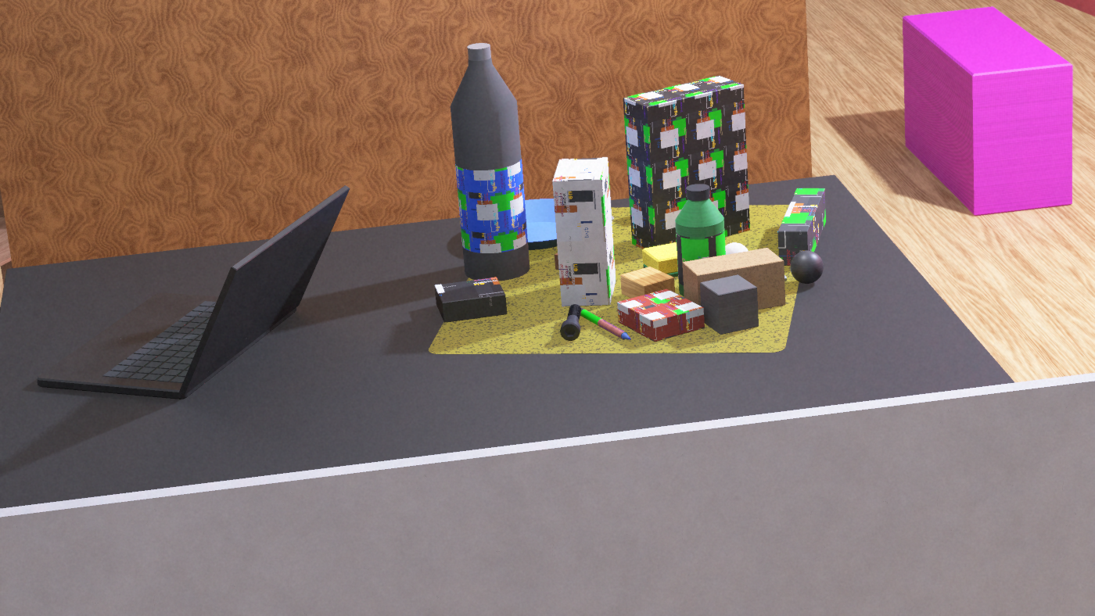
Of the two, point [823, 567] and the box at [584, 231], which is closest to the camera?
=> Point [823, 567]
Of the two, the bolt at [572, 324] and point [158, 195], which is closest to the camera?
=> The bolt at [572, 324]
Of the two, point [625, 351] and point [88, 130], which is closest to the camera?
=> Point [625, 351]
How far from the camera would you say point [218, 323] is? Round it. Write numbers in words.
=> Three hundred one centimetres
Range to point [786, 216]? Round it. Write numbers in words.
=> Three hundred thirty-eight centimetres
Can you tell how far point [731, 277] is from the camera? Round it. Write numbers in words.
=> Three hundred sixteen centimetres
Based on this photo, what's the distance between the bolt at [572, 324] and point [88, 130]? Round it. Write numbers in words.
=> Ninety-five centimetres
